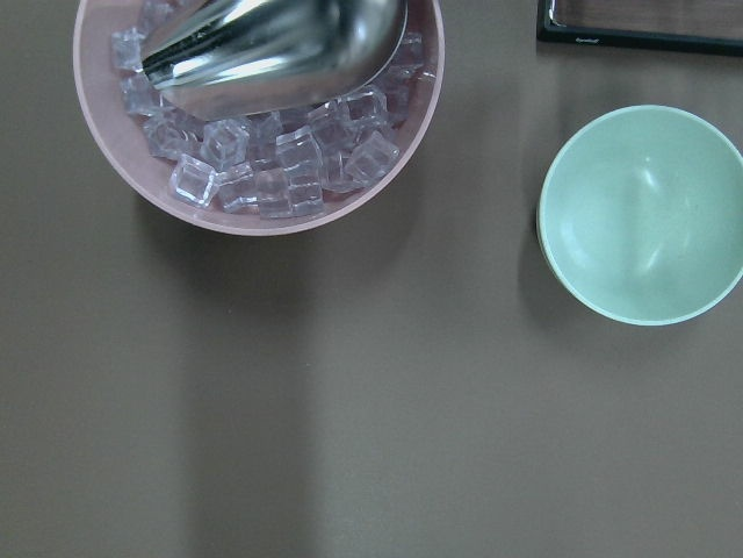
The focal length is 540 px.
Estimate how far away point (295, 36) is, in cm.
28.4
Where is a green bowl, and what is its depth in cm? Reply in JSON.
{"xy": [641, 226], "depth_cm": 38.1}
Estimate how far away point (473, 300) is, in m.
0.39
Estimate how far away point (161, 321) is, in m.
0.39
